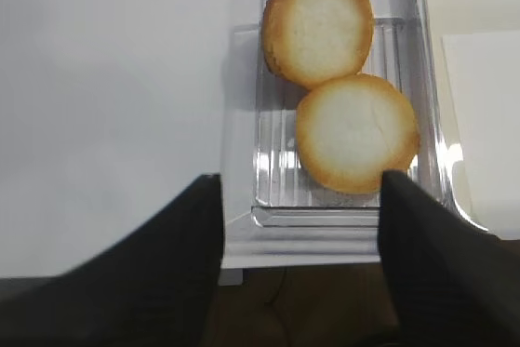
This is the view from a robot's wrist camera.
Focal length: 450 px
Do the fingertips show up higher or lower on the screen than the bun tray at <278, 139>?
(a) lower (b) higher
a
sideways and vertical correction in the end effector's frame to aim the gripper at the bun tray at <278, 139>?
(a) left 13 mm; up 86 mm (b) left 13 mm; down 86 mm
b
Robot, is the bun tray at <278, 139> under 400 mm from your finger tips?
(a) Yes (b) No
a
